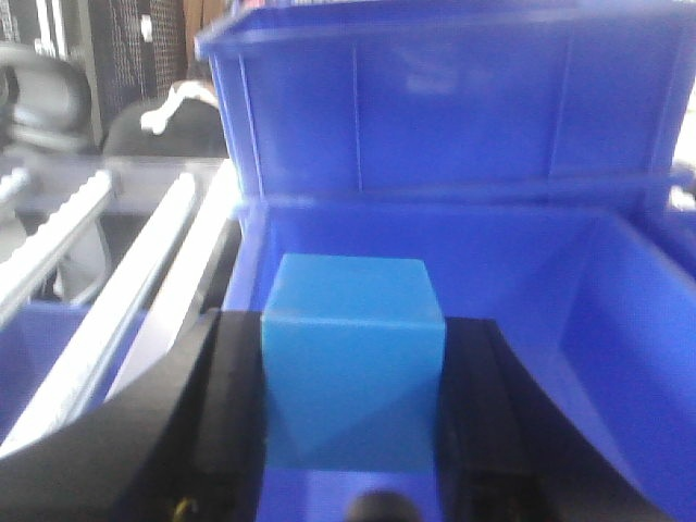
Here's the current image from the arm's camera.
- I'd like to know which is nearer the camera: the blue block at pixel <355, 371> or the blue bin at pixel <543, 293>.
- Between the blue block at pixel <355, 371> and the blue bin at pixel <543, 293>, the one that comes first in depth is the blue block.
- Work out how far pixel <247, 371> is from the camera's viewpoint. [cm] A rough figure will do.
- The camera sees pixel <247, 371> at a depth of 10 cm.
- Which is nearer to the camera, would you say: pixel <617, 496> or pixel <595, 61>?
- From the camera's viewpoint, the closer of pixel <617, 496> and pixel <595, 61> is pixel <617, 496>.
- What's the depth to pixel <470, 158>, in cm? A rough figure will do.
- Looking through the camera, pixel <470, 158> is about 52 cm away.
